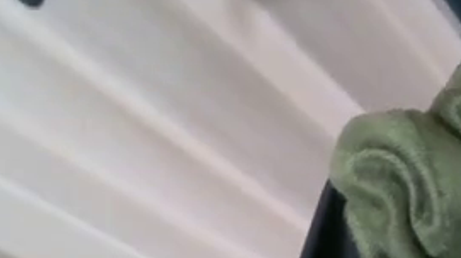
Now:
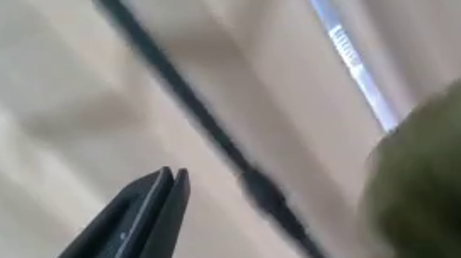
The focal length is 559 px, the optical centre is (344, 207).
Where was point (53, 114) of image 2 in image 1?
out of view
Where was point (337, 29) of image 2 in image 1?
out of view
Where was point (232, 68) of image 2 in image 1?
out of view
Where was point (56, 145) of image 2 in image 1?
[266, 2]
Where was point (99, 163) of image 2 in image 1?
[306, 22]
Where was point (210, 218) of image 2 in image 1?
[413, 81]
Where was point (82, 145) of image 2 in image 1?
[290, 2]
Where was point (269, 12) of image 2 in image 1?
out of view
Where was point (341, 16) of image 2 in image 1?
out of view
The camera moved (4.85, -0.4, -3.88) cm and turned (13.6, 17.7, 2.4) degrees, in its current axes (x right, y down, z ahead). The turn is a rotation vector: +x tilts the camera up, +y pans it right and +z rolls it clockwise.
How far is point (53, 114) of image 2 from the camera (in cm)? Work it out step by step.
Same point in image 1: out of view, so can't triangulate
Depth ≈ 70.0 cm
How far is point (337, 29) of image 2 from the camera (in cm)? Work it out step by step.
Same point in image 1: out of view, so can't triangulate
Depth ≈ 71.5 cm
